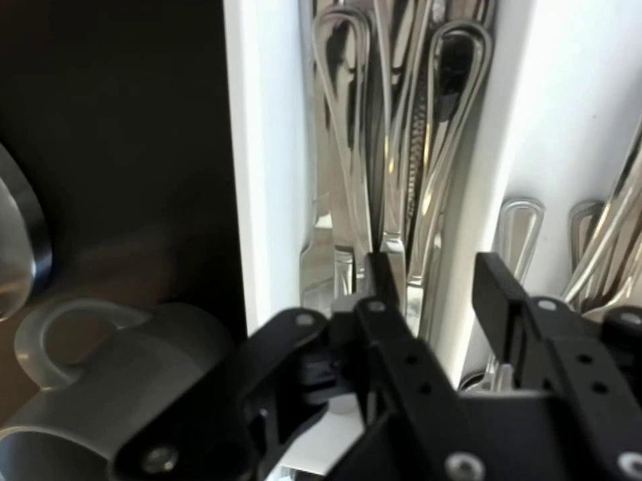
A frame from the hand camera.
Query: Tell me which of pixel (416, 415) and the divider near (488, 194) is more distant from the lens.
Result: The divider near (488, 194).
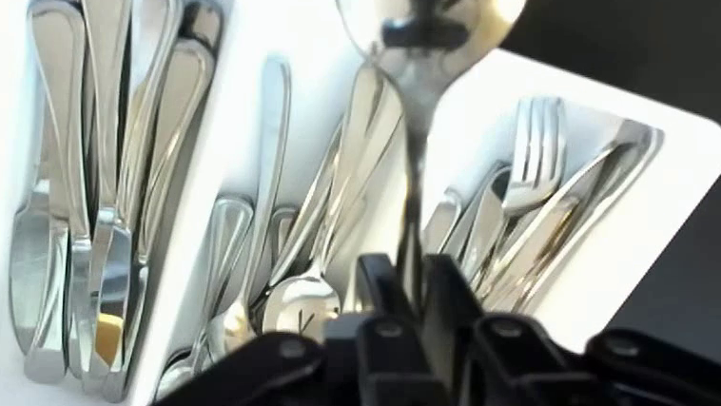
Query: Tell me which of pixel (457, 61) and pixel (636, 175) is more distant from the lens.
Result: Pixel (636, 175).
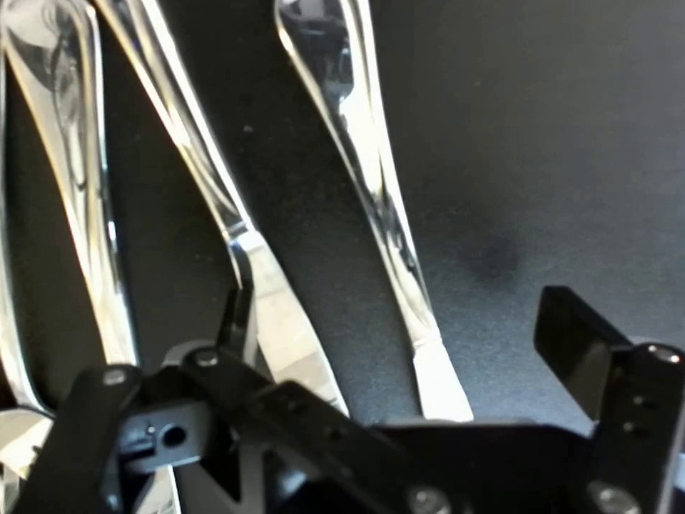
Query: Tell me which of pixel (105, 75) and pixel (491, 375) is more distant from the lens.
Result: Pixel (491, 375).
